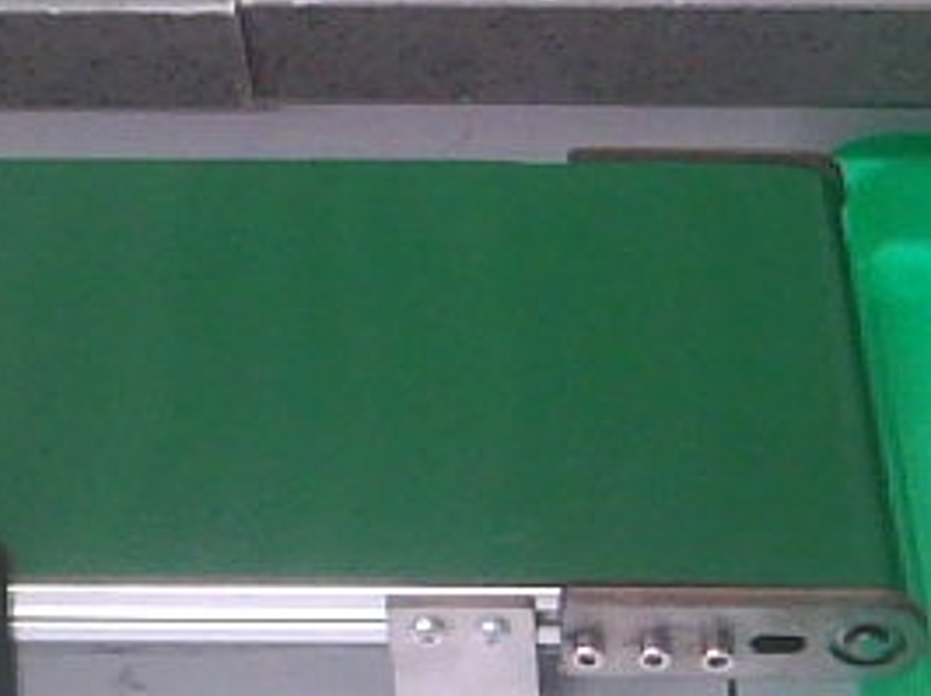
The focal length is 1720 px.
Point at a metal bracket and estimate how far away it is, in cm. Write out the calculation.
Pixel: (463, 648)
Endpoints: (397, 683), (537, 683)
Apparent size = 537 - 397 = 140 px
Actual size: about 3.2 cm
Depth = focal length * actual size / apparent size = 1720 * 3.2 / 140 = 39.3 cm
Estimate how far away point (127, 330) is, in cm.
44.9
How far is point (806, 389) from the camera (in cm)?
42.8
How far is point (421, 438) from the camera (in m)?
0.419
